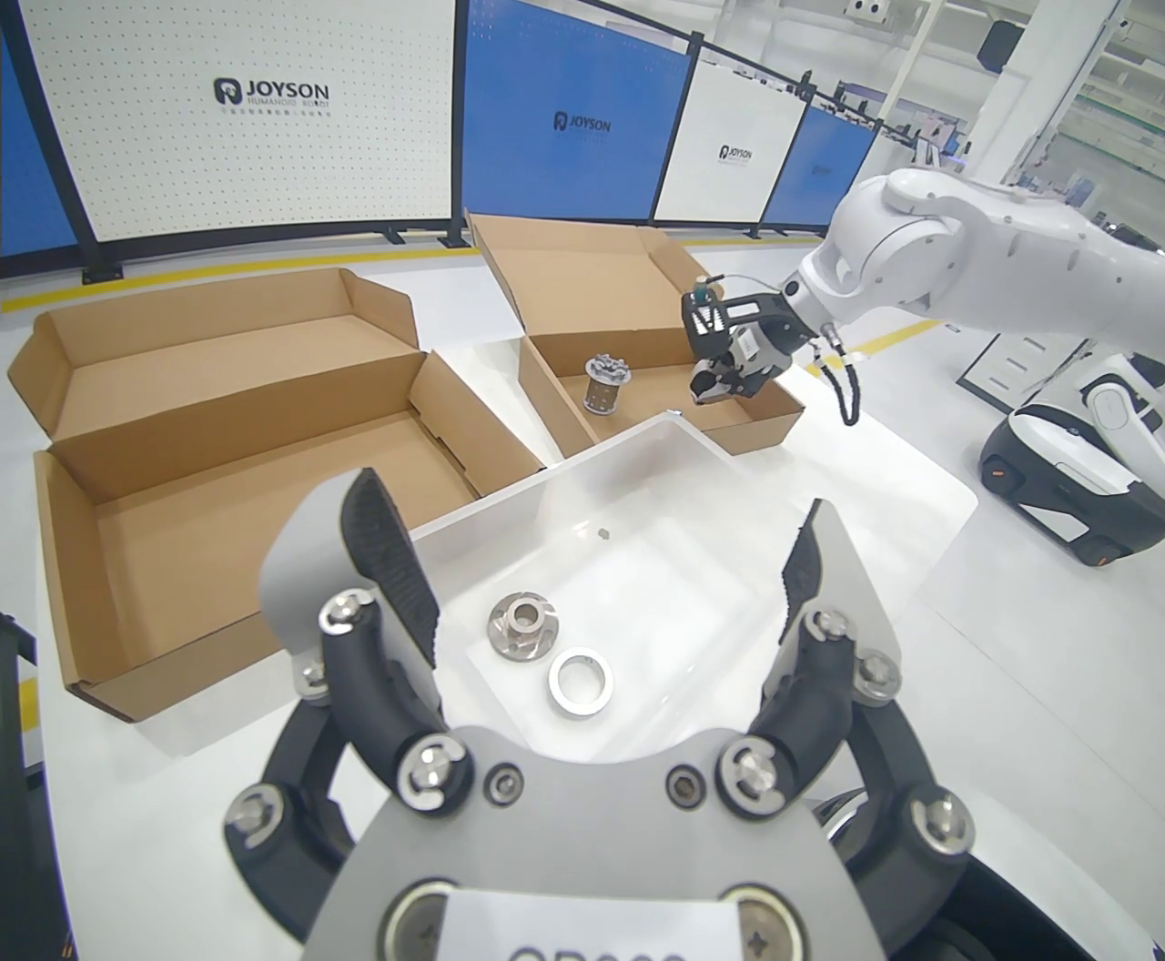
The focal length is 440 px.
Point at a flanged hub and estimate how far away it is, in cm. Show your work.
Location: (521, 623)
Edge pixels: (511, 661), (534, 593)
Span in the image = √((534 - 511)² + (661 - 593)²) = 72 px
Real span ≈ 5.5 cm
Depth = focal length × real span / span in the image = 440 × 5.5 / 72 = 33.6 cm
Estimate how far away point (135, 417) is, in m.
0.332
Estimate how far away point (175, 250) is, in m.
1.425
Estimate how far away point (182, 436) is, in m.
0.360
